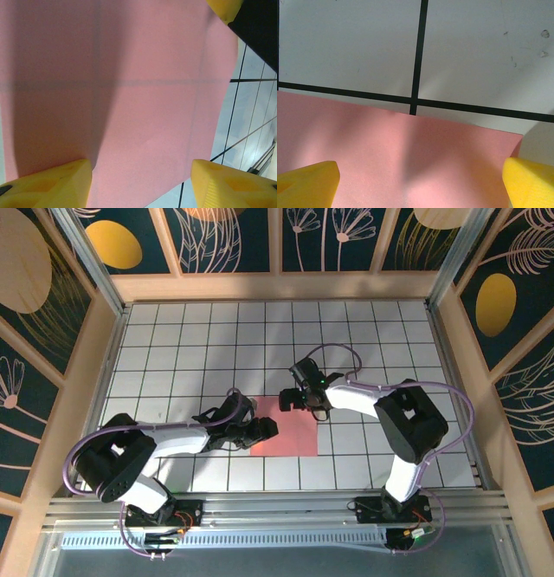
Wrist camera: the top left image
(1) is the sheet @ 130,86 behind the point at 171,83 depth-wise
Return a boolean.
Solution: false
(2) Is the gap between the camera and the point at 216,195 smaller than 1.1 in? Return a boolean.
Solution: false
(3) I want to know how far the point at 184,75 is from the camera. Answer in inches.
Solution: 5.3 in
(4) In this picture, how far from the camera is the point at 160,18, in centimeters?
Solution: 10.5 cm
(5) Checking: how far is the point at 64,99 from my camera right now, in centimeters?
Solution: 7.8 cm
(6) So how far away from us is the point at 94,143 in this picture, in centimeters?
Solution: 9.4 cm
